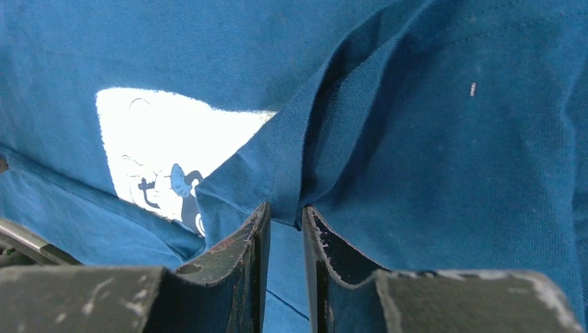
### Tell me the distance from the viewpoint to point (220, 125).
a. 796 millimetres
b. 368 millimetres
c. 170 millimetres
c

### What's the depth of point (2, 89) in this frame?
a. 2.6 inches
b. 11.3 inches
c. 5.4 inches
b

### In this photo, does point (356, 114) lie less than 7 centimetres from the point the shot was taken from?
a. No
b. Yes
a

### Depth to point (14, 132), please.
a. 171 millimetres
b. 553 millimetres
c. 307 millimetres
c

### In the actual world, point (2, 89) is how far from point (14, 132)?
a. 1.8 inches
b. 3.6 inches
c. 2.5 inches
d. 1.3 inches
a

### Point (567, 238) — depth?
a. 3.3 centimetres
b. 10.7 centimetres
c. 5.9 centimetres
b

